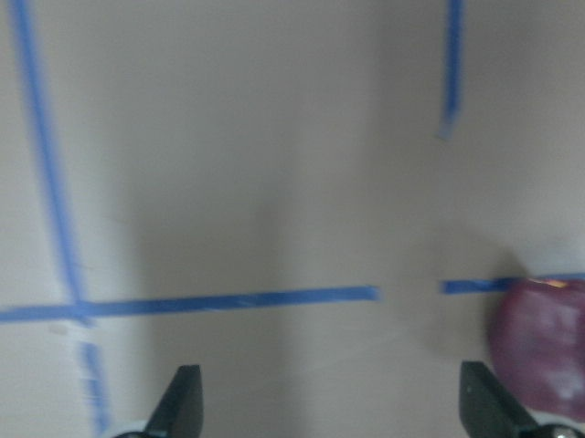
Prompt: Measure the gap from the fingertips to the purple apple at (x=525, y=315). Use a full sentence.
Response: The purple apple is located 0.201 metres from the end effector's fingertips.

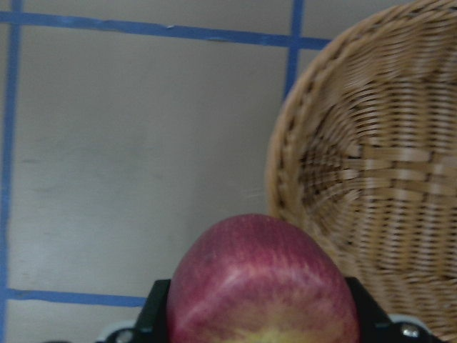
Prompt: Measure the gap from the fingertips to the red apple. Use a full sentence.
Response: The red apple is located 0.040 metres from the end effector's fingertips.

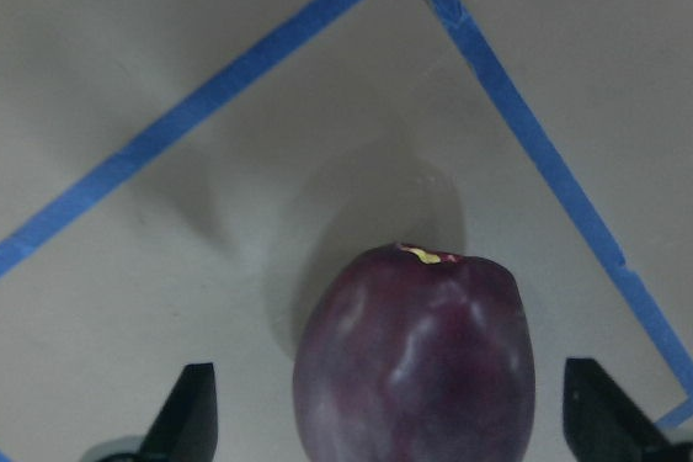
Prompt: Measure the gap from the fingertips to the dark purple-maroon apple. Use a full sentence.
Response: The dark purple-maroon apple is located 0.009 metres from the end effector's fingertips.

